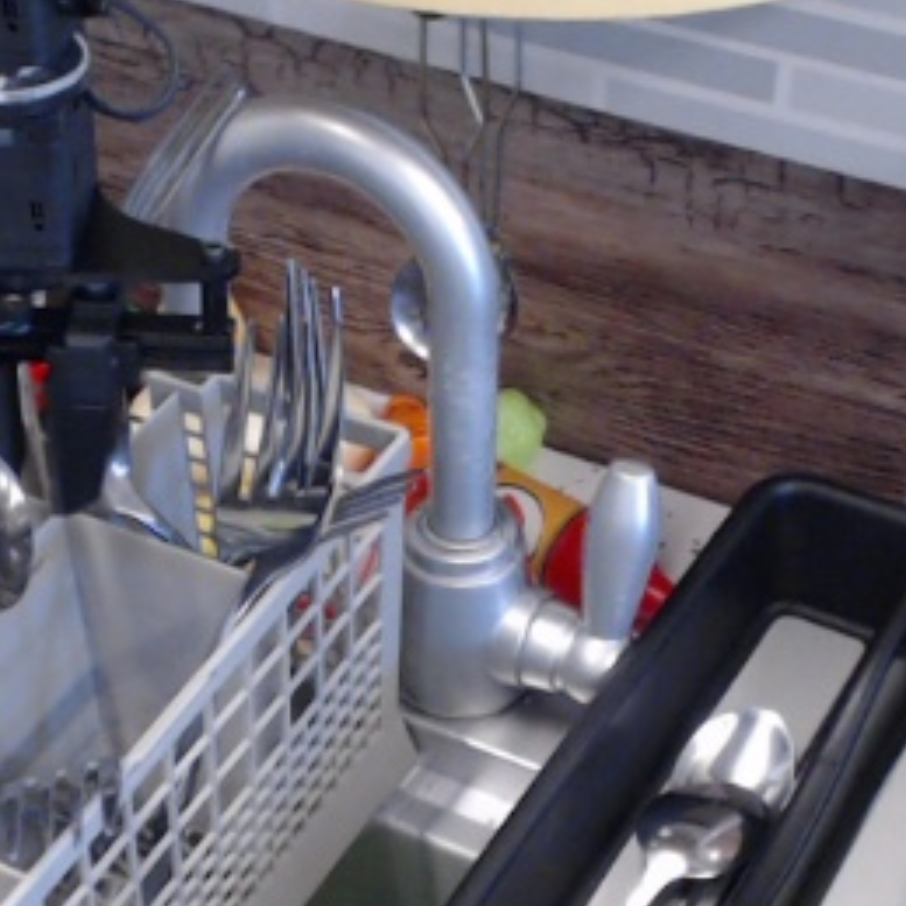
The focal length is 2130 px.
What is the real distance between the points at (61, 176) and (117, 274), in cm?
2.7
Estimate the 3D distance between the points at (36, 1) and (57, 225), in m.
0.052
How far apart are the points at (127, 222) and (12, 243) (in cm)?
3.4
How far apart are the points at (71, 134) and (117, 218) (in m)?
0.029
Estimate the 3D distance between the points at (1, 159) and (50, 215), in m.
0.016
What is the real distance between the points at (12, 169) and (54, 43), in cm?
3.0
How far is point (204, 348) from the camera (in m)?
0.512
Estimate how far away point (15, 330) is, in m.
0.510
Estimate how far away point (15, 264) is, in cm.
49.0
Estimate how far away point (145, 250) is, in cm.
50.0
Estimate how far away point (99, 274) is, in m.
0.493
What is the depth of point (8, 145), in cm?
47.0
